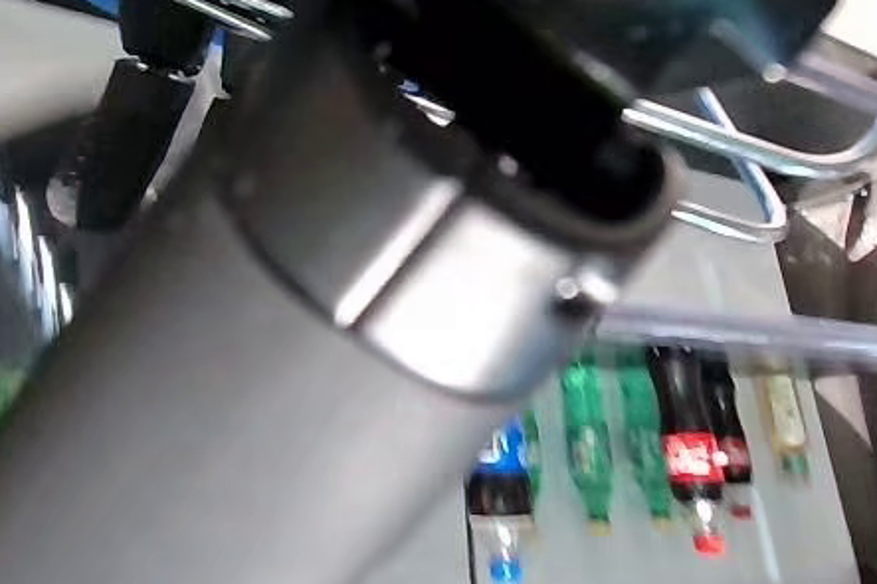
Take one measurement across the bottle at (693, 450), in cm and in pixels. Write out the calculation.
Physical size ≈ 5.4 cm
Edges: (665, 456), (715, 446)
Size in pixels = sqrt((715 - 665)^2 + (456 - 446)^2) = 51 px
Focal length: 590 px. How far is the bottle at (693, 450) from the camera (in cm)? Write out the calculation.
Depth = focal length * physical size / size in pixels = 590 * 5.4 / 51 = 62.5 cm
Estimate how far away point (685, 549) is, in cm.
86.0
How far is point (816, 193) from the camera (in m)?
1.264
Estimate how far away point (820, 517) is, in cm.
98.7
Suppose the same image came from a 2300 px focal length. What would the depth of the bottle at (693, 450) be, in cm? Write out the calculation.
Depth = focal length * physical size / size in pixels = 2300 * 5.4 / 51 = 243.5 cm
